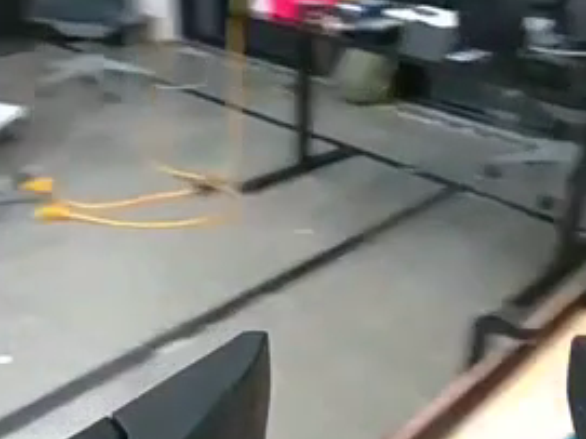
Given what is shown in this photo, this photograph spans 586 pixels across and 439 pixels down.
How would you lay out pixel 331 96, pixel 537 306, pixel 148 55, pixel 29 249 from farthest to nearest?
pixel 148 55 → pixel 331 96 → pixel 29 249 → pixel 537 306

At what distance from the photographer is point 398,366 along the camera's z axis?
210.9 cm

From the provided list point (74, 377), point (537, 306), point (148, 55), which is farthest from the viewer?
point (148, 55)

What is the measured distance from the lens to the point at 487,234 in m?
2.85

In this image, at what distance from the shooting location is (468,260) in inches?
105.10

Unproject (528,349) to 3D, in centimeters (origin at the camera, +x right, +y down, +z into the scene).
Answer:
(27.2, 15.0, 78.3)

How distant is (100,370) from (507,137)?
258.4 centimetres

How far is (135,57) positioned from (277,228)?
2575 millimetres

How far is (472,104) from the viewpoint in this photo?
13.178 feet

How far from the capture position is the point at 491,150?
364.1 cm

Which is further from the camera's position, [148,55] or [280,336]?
[148,55]

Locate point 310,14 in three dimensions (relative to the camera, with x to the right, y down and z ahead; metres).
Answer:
(0.072, -0.788, 2.720)

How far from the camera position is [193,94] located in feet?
14.42

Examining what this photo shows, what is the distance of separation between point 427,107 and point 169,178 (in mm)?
1758

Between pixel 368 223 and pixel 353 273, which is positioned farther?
pixel 368 223

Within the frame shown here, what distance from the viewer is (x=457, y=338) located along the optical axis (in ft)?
7.31

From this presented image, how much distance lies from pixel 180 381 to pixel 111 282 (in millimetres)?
2516

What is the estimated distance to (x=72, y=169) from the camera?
3.36 metres

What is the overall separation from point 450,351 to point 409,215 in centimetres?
95.0

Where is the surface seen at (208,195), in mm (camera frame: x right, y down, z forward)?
(-363, -102, 3131)

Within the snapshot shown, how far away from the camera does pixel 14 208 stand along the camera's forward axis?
3.00 m

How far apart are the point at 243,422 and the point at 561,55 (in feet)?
7.91
